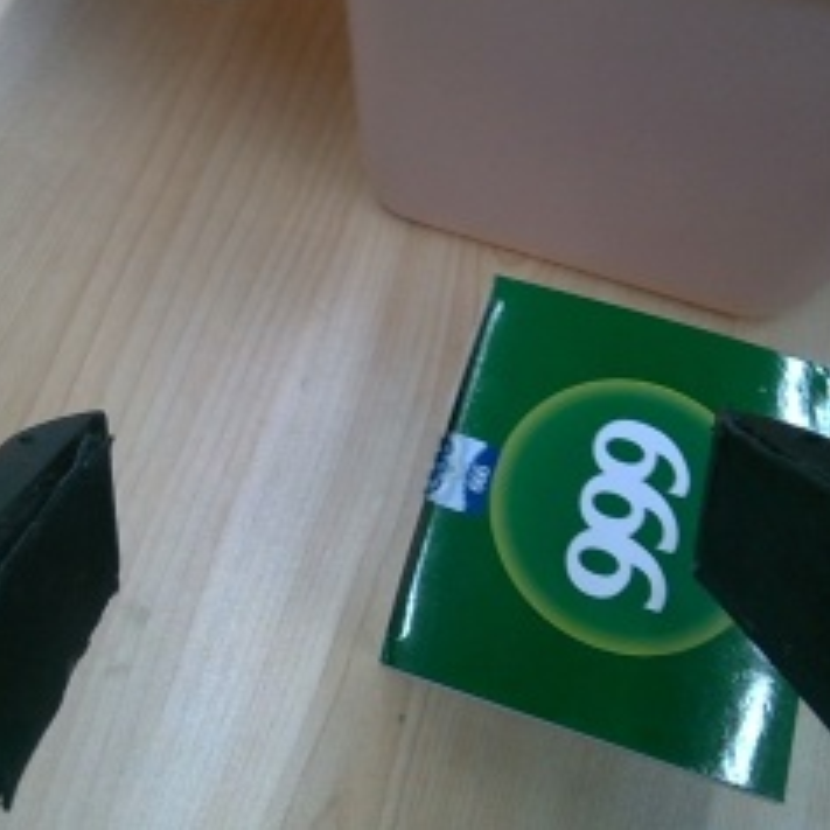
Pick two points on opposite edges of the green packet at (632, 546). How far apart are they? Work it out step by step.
Actual size ~ 8.5 cm
Edges: (581, 729), (693, 331)
Size in pixels = sqrt((693 - 581)**2 + (729 - 331)**2) = 413 px
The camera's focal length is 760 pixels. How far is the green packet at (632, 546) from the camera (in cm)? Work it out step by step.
Distance from the camera = focal length * actual size / size in pixels = 760 * 8.5 / 413 = 15.6 cm
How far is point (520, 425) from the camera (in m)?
0.156
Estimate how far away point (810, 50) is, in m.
0.145
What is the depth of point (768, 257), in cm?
21.1
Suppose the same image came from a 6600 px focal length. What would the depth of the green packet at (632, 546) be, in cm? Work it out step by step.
Distance from the camera = focal length * actual size / size in pixels = 6600 * 8.5 / 413 = 135.8 cm
